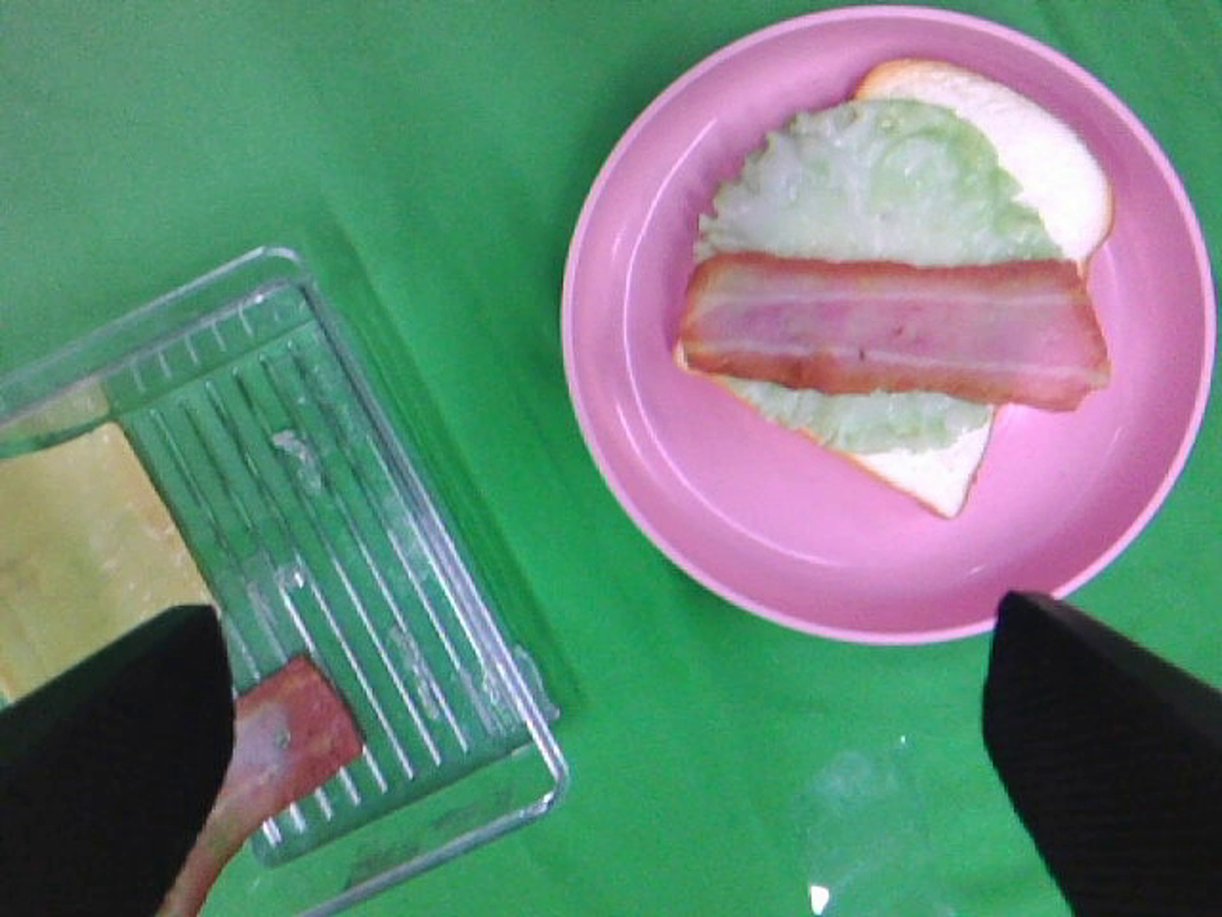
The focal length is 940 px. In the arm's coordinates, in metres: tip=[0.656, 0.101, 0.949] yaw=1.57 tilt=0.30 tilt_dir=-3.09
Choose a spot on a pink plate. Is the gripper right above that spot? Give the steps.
Pink plate: pixel (791, 533)
Going straight down, the gripper lands at: (604, 477)
Gap right in the picture ≈ 0.066 m
Gap up in the picture ≈ -0.022 m
Picture right, in the arm's axes = (cos(yaw), sin(yaw)) = (cos(1.57), sin(1.57)) = (0.001, 1.000)
Picture up, in the arm's axes = (-sin(yaw), cos(yaw)) = (-1.000, 0.001)
Move = gap right × picture right + gap up × picture up = 0.066 × (0.001, 1.000) + (-0.022) × (-1.000, 0.001) = (0.022, 0.066) m
New position = tip + move = (0.656, 0.101) + (0.022, 0.066) = (0.678, 0.167) m
Length of the move = √(0.022² + 0.066²) = 0.070 m
Lined up (within 0.02 m)? 0.070 ≥ 0.02, so no
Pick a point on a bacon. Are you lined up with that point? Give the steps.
Bacon: pixel (978, 333)
Going straight down, the gripper lands at: (604, 477)
Gap right in the picture ≈ 0.120 m
Gap up in the picture ≈ 0.048 m
Picture right, in the arm's axes = (cos(yaw), sin(yaw)) = (cos(1.57), sin(1.57)) = (0.001, 1.000)
Picture up, in the arm's axes = (-sin(yaw), cos(yaw)) = (-1.000, 0.001)
Move = gap right × picture right + gap up × picture up = 0.120 × (0.001, 1.000) + 0.048 × (-1.000, 0.001) = (-0.048, 0.120) m
New position = tip + move = (0.656, 0.101) + (-0.048, 0.120) = (0.608, 0.221) m
Length of the move = √((-0.048)² + 0.120²) = 0.129 m
Lined up (within 0.02 m)? 0.129 ≥ 0.02, so no
